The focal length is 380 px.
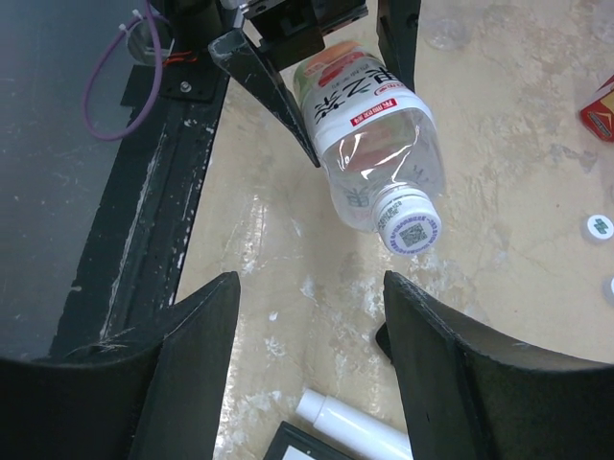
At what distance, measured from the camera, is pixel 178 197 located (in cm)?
43.7

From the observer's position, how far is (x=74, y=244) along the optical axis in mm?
415

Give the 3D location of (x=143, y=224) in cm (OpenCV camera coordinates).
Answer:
(-19.3, -1.3, 42.4)

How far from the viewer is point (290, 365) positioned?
378mm

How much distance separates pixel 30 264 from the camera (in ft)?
1.34

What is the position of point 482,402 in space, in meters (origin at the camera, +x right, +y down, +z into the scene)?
(0.028, 0.028, 0.062)

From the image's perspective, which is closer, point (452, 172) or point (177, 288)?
point (177, 288)

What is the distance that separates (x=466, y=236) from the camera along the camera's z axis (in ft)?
1.38

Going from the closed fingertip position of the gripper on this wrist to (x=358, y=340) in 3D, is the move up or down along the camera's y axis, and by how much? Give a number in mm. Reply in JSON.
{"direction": "down", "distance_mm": 89}

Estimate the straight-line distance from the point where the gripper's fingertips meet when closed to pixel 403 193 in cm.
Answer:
7.1

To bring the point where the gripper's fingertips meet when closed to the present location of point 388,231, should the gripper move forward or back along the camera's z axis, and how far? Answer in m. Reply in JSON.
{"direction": "forward", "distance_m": 0.034}

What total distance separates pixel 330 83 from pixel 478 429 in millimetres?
237

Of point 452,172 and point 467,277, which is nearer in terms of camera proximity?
point 467,277

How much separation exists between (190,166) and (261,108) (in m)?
0.12

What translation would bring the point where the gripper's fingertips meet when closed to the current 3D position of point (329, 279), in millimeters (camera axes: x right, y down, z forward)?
(17, 29, 257)

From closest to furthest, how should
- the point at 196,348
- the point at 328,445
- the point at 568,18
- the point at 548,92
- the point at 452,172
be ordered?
the point at 196,348, the point at 328,445, the point at 452,172, the point at 548,92, the point at 568,18

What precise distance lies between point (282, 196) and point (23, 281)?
0.29 m

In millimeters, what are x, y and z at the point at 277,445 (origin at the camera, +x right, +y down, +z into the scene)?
(-33, 188, 337)

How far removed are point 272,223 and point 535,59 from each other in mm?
415

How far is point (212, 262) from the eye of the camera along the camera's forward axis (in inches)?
16.31

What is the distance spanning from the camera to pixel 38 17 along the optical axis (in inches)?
20.75

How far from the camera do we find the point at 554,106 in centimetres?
47.4

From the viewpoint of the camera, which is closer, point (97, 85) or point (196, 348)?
point (196, 348)

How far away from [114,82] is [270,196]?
26.5 cm

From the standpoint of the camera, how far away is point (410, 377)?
108 mm

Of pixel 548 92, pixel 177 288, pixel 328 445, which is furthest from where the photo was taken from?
pixel 548 92

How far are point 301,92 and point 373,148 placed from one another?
0.11 metres
